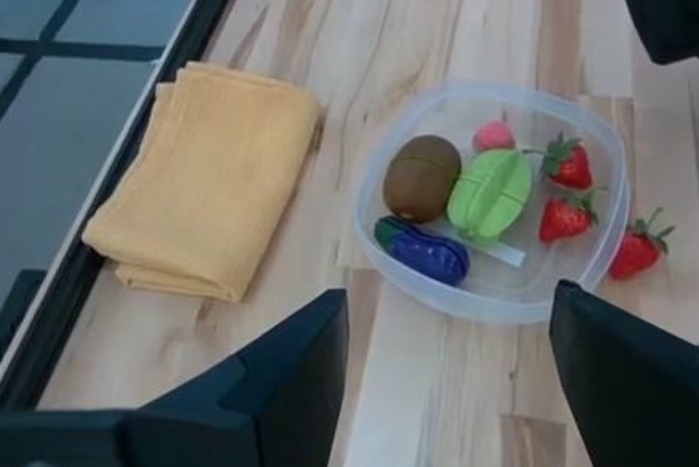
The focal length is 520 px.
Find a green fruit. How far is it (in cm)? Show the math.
Position in the image: (494, 183)
Opposite edges: (456, 227), (524, 159)
Size in the image = sqrt((524 - 456)**2 + (227 - 159)**2) = 96 px
True size ~ 6.9 cm
Depth = focal length * true size / size in the image = 520 * 6.9 / 96 = 37.4 cm
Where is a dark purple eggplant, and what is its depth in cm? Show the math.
Position in the image: (422, 251)
Opposite edges: (374, 231), (468, 269)
Size in the image = sqrt((468 - 374)**2 + (269 - 231)**2) = 101 px
True size ~ 7.2 cm
Depth = focal length * true size / size in the image = 520 * 7.2 / 101 = 37.1 cm
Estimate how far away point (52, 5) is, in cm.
201.2
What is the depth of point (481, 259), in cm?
36.9
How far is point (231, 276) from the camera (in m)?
0.36
